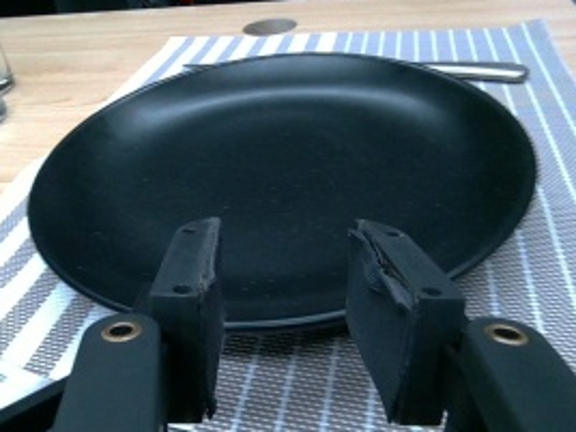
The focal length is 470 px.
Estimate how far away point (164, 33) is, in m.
0.450
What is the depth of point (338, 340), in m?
0.158
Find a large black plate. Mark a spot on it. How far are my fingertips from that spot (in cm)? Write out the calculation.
Where the fingertips would meet: at (284, 270), depth: about 11.2 cm
Large black plate: at (291, 145), depth: about 24.5 cm
Ahead = object depth - fingertip depth = 24.5 - 11.2 = 13.3 cm
Right of the fingertips: about 1.4 cm
Down from the fingertips: about -5.8 cm
Straight-line distance = sqrt(ahead^2 + right^2 + down^2) = sqrt(13.3^2 + 1.4^2 + (-5.8)^2) = 14.6 cm
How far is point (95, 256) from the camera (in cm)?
17.8
